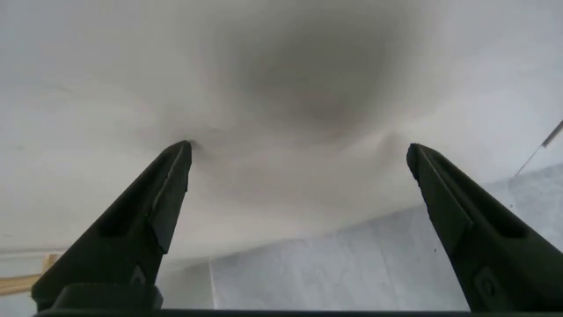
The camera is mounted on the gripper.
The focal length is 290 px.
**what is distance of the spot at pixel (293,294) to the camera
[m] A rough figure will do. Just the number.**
0.77

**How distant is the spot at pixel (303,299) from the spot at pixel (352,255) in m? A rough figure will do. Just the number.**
0.18

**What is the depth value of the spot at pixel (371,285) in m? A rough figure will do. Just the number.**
0.66

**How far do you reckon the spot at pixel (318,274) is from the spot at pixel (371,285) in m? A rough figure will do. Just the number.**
0.14

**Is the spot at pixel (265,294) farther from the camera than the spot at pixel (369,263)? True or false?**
true

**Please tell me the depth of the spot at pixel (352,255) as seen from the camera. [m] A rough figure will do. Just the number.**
0.70

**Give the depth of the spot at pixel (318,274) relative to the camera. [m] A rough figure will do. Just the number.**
0.74

